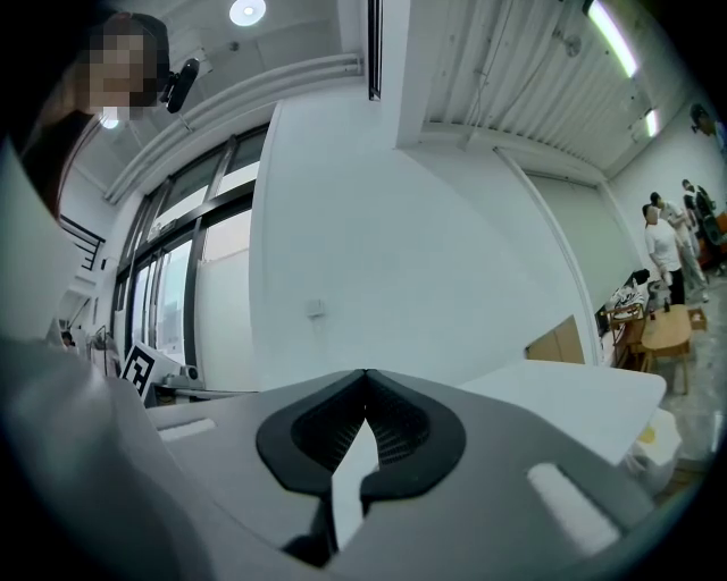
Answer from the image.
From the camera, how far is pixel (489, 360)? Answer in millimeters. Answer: 754 mm
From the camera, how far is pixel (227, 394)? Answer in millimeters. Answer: 999 mm
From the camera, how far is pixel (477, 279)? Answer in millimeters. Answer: 874 mm
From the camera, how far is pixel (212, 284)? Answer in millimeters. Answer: 1253 mm
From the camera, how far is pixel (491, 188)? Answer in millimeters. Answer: 1074 mm
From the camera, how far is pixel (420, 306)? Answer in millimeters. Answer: 841 mm
